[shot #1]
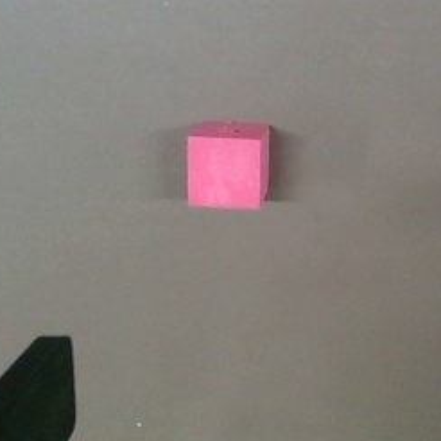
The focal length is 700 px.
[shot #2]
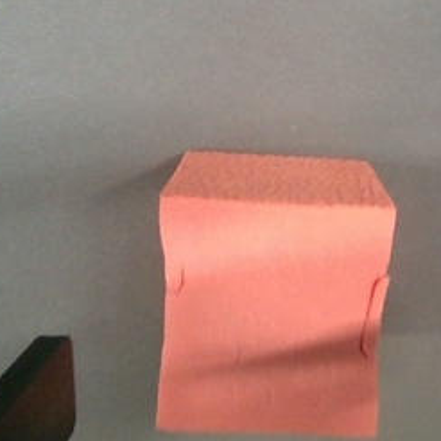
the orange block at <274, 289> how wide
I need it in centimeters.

5.4 cm.

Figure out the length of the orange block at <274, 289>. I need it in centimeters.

7.9 cm.

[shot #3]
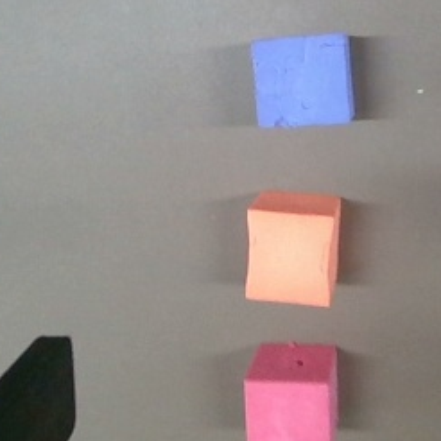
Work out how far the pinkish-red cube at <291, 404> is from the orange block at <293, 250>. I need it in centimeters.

11.0 cm.

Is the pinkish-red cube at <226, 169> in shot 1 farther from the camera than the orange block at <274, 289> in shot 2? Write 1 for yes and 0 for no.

1

